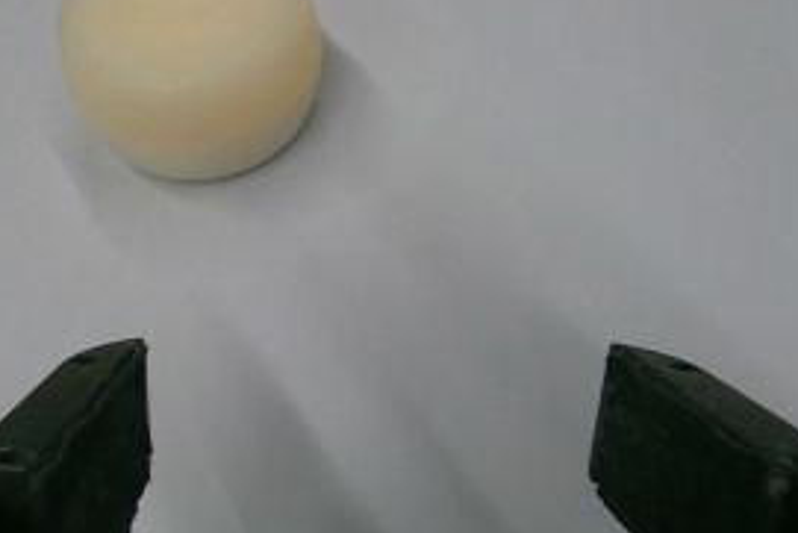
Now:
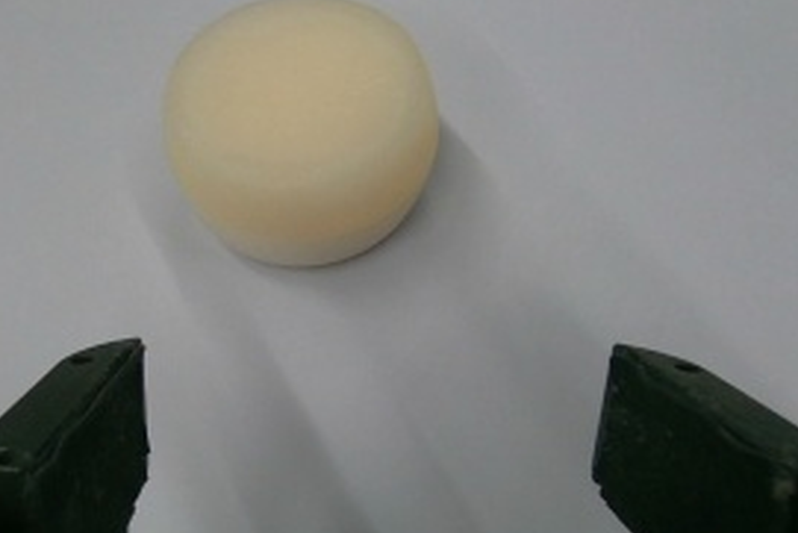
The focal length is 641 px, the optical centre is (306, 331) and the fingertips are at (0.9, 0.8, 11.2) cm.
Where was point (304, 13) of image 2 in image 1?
out of view
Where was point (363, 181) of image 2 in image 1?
[247, 80]
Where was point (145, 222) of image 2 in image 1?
[57, 157]
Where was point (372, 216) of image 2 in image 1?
[262, 118]
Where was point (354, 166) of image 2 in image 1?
[237, 66]
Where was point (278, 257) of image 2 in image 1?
[179, 171]
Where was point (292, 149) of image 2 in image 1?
[176, 54]
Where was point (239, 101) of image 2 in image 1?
[125, 15]
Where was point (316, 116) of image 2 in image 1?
[197, 20]
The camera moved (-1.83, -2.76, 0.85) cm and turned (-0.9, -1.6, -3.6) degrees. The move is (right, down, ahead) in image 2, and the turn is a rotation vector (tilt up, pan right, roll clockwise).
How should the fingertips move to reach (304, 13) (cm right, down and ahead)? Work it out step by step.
Same point in image 1: out of view, so can't triangulate
Estimated depth ≈ 14.9 cm
Right of the camera = (x - centre x) × depth / focal length = (304 - 306) × 14.9 / 641 = 0.0 cm
Down from the camera = (y - centre y) × depth / focal length = (13 - 331) × 14.9 / 641 = -7.4 cm
From the fingertips = (right, down, depth) - fingertips = (0.0, -7.4, 14.9) - (0.9, 0.8, 11.2) = (-0.9, -8.2, 3.7) cm
Between the fingers? no
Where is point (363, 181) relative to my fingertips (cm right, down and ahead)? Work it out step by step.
Same point in image 1: (247, 80)
Lens distortion: small
With the camera's turn undone = (247, 80) rotated by (0.9, 1.6, 3.6) degrees = (281, 66)
Shift in y = 66 - 181 = -115 px
Pixels from centre = 66 - 331 = -265 px
Depth = (focal length × move down - pixels from centre × move ahead) / shift = (641 × (-2.76) - (-265) × 0.85) / (-115) = (-1769.16 - (-225.25)) / (-115) = -1543.91 / (-115) = 13.4 cm
Right of the camera = (x - centre x) × depth / focal length = (363 - 306) × 13.4 / 641 = 1.2 cm
Down from the camera = (y - centre y) × depth / focal length = (181 - 331) × 13.4 / 641 = -3.1 cm
From the fingertips = (right, down, depth) - fingertips = (1.2, -3.1, 13.4) - (0.9, 0.8, 11.2) = (0.3, -3.9, 2.2) cm
Between the fingers? no
